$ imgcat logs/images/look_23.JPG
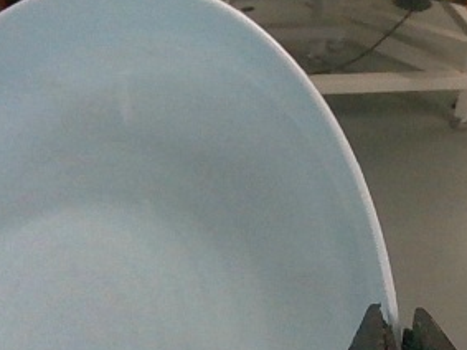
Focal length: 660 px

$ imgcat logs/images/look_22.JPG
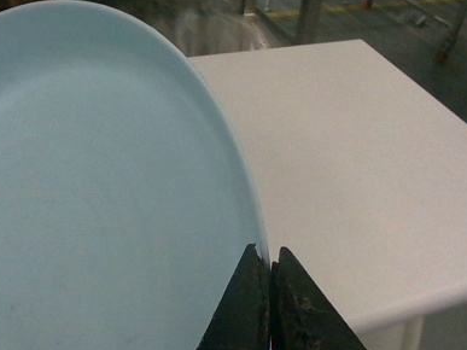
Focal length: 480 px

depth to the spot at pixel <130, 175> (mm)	142
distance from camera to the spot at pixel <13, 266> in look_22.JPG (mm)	159
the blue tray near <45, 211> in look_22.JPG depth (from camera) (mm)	156
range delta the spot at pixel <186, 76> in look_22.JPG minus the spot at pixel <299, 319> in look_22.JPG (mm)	48
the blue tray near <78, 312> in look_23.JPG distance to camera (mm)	166
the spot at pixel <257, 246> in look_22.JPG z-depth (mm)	99
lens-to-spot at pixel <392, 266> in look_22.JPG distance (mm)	472
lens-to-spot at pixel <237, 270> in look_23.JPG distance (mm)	143
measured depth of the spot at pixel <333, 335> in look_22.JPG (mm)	76
